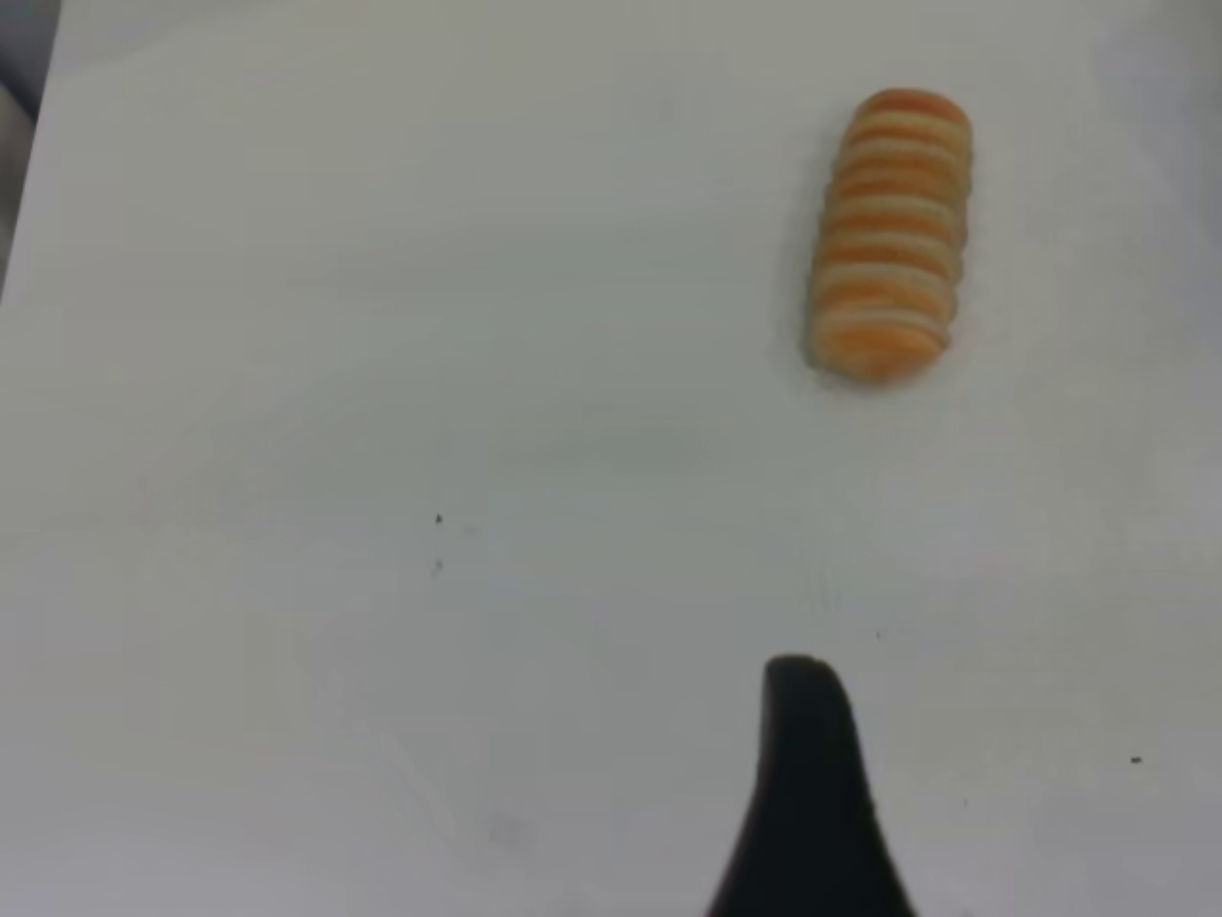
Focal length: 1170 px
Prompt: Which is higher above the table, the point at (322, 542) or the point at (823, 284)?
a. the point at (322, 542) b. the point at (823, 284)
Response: b.

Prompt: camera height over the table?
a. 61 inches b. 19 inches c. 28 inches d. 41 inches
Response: b.

